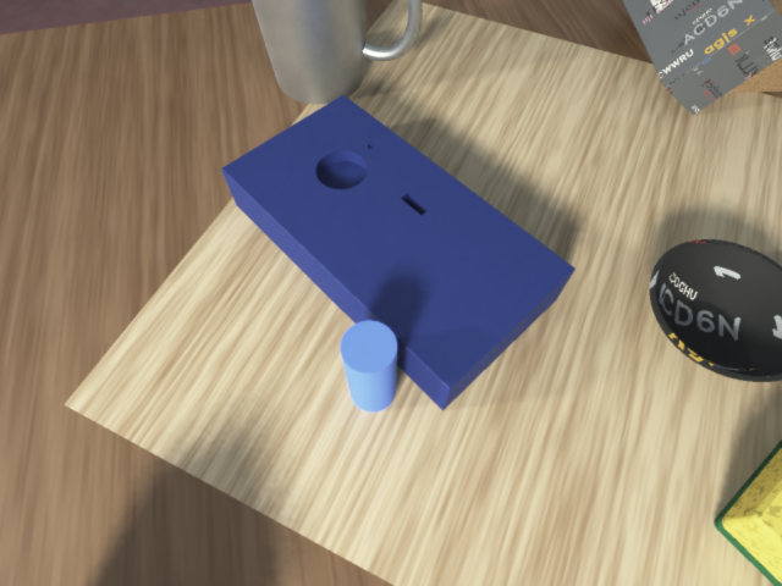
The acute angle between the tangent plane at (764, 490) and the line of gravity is 1 deg.
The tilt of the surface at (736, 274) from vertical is 42 deg.
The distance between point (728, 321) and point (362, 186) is 0.235 metres.
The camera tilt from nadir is 29 deg.
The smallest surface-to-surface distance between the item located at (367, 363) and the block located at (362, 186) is 0.007 metres.
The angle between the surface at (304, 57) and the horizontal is 86 deg.
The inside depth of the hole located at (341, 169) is 0.009 metres.
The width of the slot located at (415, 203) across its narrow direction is 0.007 metres.
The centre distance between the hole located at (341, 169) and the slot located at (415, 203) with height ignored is 0.053 metres.
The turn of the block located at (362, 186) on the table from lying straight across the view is 47 deg.
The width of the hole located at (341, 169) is 0.033 metres.
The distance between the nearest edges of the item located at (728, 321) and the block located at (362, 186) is 0.043 metres.
